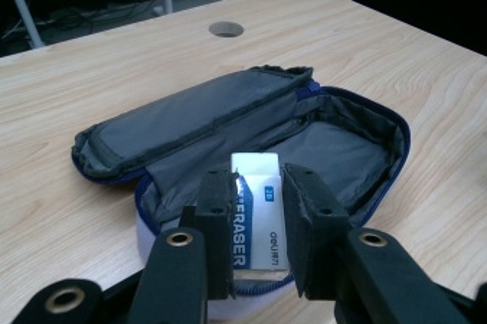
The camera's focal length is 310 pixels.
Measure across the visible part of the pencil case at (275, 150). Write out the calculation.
Actual size ≈ 23.9 cm
Edge pixels: (89, 179), (408, 131)
Apparent size = √((408 − 89)² + (179 − 131)²) = 323 px
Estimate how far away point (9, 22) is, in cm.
156.2
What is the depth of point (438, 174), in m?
0.277
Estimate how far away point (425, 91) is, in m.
0.363
